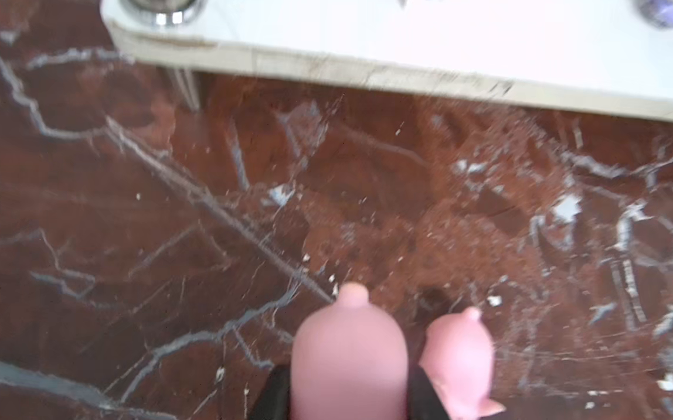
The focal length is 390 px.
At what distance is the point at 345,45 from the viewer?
0.159m

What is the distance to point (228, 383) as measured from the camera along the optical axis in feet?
0.582

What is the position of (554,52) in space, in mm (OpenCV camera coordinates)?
(107, -73, 182)

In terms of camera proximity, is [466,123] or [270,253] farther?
[466,123]

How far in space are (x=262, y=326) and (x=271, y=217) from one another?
0.048 meters

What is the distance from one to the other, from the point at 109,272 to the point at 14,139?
0.247 feet

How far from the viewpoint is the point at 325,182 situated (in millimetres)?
211

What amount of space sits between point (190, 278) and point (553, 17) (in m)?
0.215

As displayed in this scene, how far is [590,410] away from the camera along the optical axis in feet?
0.671

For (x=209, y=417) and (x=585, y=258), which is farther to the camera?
(x=585, y=258)

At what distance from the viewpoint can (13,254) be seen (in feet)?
0.576

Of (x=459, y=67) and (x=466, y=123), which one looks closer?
(x=459, y=67)

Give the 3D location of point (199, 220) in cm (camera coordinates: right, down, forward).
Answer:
(-6.5, 0.3, 19.3)

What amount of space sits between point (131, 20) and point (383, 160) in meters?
0.134

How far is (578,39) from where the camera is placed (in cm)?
18.9

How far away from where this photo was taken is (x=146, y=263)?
0.184 metres

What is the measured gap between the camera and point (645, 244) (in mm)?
240

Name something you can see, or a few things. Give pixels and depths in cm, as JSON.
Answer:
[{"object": "pink pig", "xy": [346, 418], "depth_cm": 8.4}]
